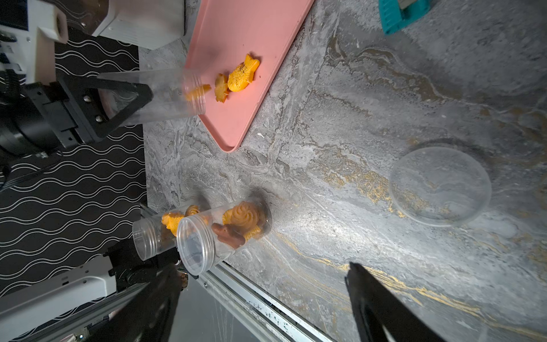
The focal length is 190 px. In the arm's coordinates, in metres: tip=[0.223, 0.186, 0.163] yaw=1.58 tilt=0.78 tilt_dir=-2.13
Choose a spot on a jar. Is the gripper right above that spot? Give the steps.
Jar: at (221, 230)
Spot straight below the gripper: (355, 207)
Error right in the picture ≈ -0.133 m
Error up in the picture ≈ -0.035 m
Picture right, in the arm's axes = (cos(yaw), sin(yaw)) = (cos(1.58), sin(1.58)) = (-0.009, 1.000)
Picture up, in the arm's axes = (-sin(yaw), cos(yaw)) = (-1.000, -0.009)
Move = error right · picture right + error up · picture up = -0.133 · (-0.009, 1.000) + (-0.035) · (-1.000, -0.009) = (0.036, -0.133) m
Goal = tip + move = (0.223, 0.186) + (0.036, -0.133) = (0.259, 0.053) m
Distance to move = √(0.036² + (-0.133)²) = 0.138 m
Lined up (within 0.02 m)? 0.138 ≥ 0.02, so no
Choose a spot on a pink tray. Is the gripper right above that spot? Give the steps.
Pink tray: at (240, 27)
Spot straight below the gripper: (355, 207)
Error right in the picture ≈ -0.175 m
Error up in the picture ≈ 0.238 m
Picture right, in the arm's axes = (cos(yaw), sin(yaw)) = (cos(1.58), sin(1.58)) = (-0.009, 1.000)
Picture up, in the arm's axes = (-sin(yaw), cos(yaw)) = (-1.000, -0.009)
Move = error right · picture right + error up · picture up = -0.175 · (-0.009, 1.000) + 0.238 · (-1.000, -0.009) = (-0.236, -0.177) m
Goal = tip + move = (0.223, 0.186) + (-0.236, -0.177) = (-0.013, 0.009) m
Distance to move = √((-0.236)² + (-0.177)²) = 0.295 m
Lined up (within 0.02 m)? 0.295 ≥ 0.02, so no
